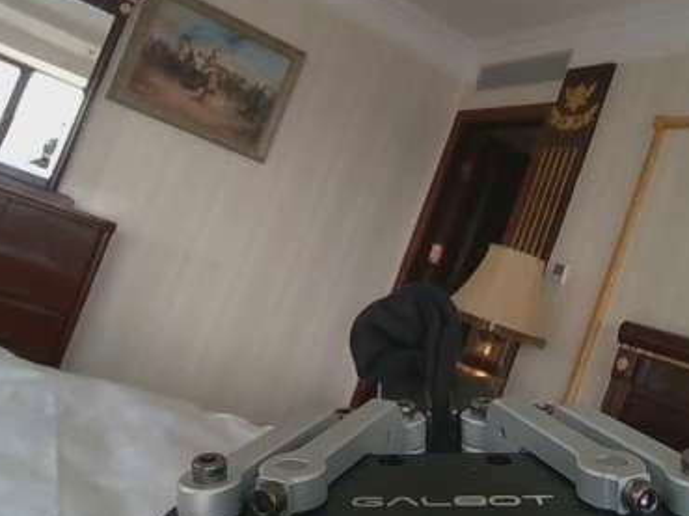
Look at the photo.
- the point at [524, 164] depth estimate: 3.91 m
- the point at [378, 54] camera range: 3.92 m
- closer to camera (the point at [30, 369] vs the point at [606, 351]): the point at [30, 369]
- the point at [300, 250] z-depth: 3.89 m
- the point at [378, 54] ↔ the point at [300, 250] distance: 1.13 m
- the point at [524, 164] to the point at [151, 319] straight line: 2.08 m
